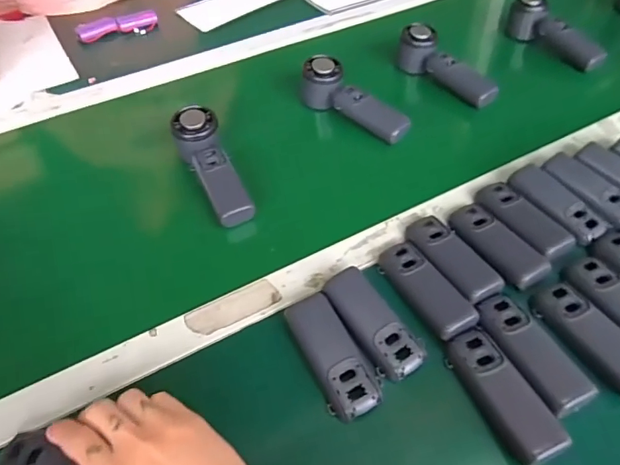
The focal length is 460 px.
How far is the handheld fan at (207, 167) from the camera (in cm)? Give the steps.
Endpoints: (185, 107), (237, 226)
Actual size ≈ 15.3 cm
Size in the image = √((237 - 185)² + (226 - 107)²) = 130 px
Depth = focal length · actual size / size in the image = 460 · 15.3 / 130 = 54.1 cm
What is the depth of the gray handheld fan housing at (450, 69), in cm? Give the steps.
Endpoints: (400, 40), (498, 89)
Actual size ≈ 15.5 cm
Size in the image = √((498 - 400)² + (89 - 40)²) = 110 px
Depth = focal length · actual size / size in the image = 460 · 15.5 / 110 = 64.8 cm
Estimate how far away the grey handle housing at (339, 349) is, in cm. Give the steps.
Endpoints: (305, 298), (365, 414)
Actual size ≈ 11.0 cm
Size in the image = √((365 - 305)² + (414 - 298)²) = 131 px
Depth = focal length · actual size / size in the image = 460 · 11.0 / 131 = 38.6 cm
